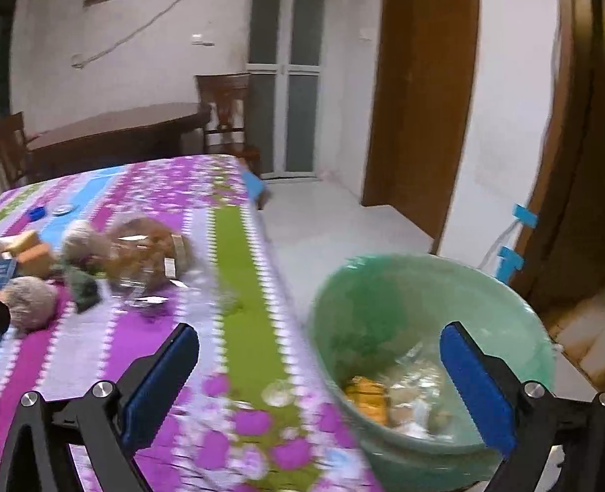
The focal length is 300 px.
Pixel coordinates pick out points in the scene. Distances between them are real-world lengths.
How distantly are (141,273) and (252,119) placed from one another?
237.4 centimetres

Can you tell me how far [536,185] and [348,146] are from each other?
1.669m

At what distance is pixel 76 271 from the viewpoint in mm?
236

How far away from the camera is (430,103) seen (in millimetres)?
1636

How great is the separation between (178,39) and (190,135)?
0.784m

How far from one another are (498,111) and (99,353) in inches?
55.95

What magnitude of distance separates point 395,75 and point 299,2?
1.070 m

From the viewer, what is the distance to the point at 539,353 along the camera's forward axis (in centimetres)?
21.8

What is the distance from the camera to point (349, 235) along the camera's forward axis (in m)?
1.875

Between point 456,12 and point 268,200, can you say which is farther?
point 268,200

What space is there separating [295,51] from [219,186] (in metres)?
2.221

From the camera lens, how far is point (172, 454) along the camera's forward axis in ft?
0.432

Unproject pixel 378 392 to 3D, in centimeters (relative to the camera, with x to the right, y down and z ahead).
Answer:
(8.6, 17.1, 31.5)

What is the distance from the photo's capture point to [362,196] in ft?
7.400

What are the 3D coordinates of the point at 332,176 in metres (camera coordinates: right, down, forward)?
(0.273, -0.635, 2.708)

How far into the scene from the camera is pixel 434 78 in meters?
1.535

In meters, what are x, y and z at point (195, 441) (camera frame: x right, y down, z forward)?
(-0.063, 0.113, 0.142)

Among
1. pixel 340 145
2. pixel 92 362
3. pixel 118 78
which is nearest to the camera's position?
pixel 92 362

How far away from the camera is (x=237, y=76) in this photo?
1.971 metres

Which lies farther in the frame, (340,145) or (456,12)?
(340,145)

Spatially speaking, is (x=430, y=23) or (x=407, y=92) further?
(x=407, y=92)

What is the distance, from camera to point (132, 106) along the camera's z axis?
188.7 centimetres

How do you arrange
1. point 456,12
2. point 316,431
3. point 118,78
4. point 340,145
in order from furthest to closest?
point 340,145
point 118,78
point 456,12
point 316,431
